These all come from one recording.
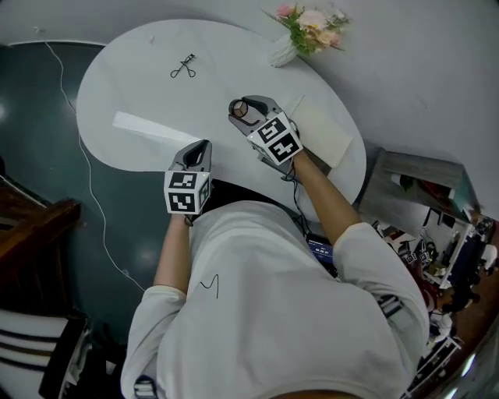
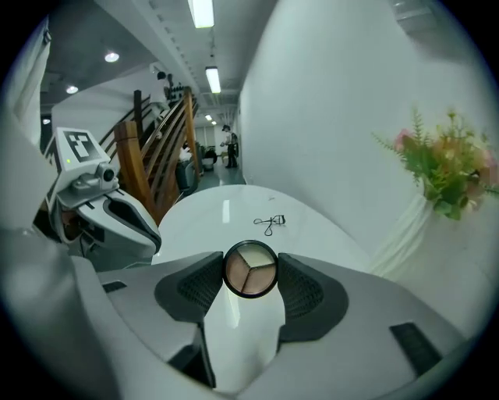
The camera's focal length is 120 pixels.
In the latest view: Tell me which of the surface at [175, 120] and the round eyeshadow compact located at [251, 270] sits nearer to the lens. round eyeshadow compact located at [251, 270]
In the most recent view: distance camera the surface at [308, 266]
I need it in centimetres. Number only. 6.5
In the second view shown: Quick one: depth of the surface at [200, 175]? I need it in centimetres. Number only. 331.1
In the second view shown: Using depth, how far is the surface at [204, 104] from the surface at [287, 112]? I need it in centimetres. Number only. 384.3
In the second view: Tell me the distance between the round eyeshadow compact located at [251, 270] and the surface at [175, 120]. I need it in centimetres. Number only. 246.1
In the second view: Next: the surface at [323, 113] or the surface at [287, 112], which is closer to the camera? surface at [323, 113]
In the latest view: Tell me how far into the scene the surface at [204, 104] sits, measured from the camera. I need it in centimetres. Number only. 302.7
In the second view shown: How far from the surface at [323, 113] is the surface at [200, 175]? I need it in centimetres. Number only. 347.7
